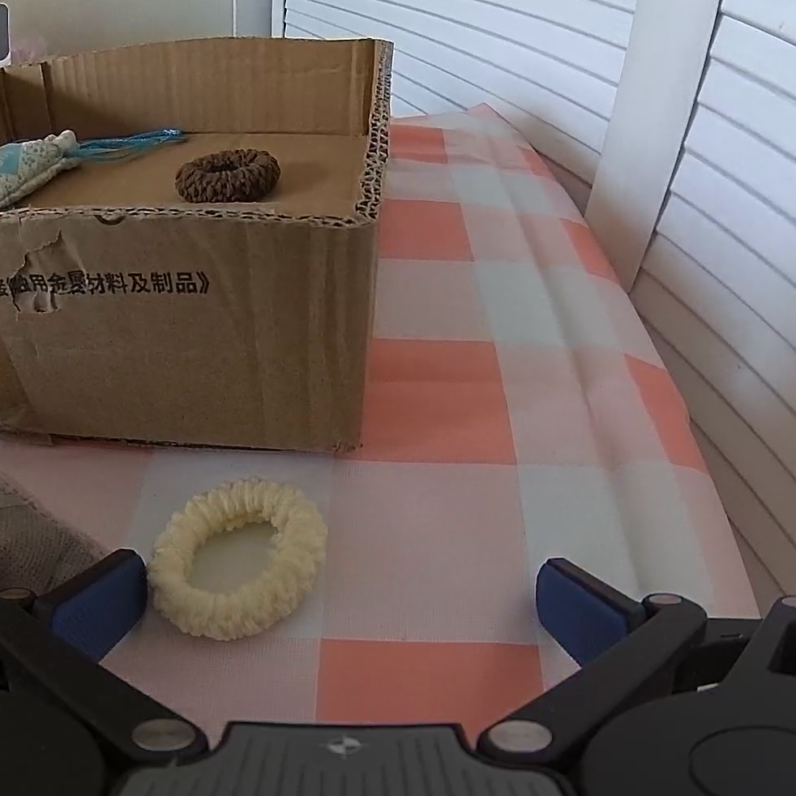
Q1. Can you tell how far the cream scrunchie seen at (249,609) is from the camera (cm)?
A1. Roughly 13.7 centimeters.

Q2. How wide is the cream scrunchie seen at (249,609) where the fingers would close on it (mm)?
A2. My estimate is 41 millimeters.

